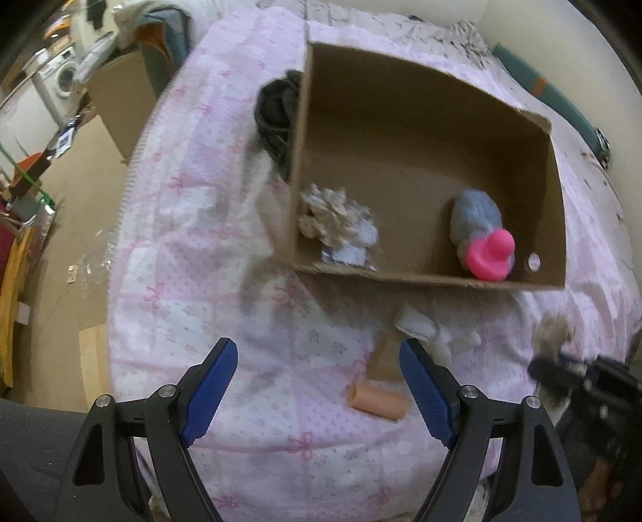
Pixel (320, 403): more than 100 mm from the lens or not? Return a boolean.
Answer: True
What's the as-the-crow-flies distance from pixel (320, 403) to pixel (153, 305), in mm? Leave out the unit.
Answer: 170
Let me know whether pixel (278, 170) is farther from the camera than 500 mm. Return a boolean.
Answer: False
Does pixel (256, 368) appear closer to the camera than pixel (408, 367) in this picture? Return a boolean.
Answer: False
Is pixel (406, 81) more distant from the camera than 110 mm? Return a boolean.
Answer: True
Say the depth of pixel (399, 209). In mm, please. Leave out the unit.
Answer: 243
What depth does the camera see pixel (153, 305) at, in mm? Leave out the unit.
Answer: 189
